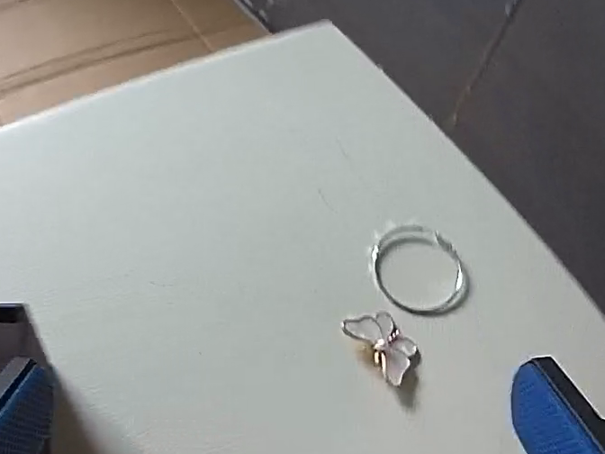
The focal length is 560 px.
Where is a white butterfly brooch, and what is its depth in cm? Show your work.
Position in the image: (392, 348)
Opposite edges: (360, 316), (408, 371)
Apparent size = √((408 - 360)² + (371 - 316)²) = 73 px
Physical size ≈ 3.7 cm
Depth = focal length × physical size / apparent size = 560 × 3.7 / 73 = 28.4 cm
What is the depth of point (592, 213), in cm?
63.5
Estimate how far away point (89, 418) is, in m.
0.218
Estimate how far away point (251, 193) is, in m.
0.305
